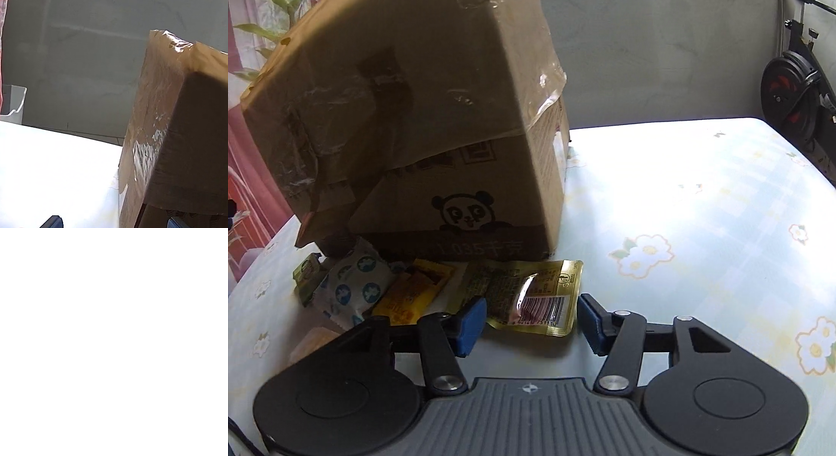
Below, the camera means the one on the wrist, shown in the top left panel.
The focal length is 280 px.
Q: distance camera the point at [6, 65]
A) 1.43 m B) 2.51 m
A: A)
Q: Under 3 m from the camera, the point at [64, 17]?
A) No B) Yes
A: B)
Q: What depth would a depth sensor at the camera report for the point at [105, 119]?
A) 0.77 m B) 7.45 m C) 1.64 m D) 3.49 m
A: C)
